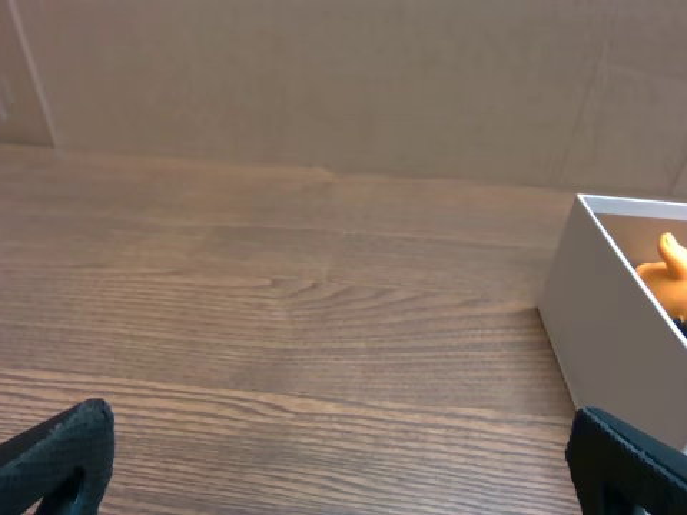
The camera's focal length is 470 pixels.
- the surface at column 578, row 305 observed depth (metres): 0.307
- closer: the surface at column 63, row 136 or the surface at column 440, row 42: surface at column 440, row 42
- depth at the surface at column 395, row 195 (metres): 0.546
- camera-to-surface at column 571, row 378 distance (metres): 0.305
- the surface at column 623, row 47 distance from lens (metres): 0.499
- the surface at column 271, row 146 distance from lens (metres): 0.588
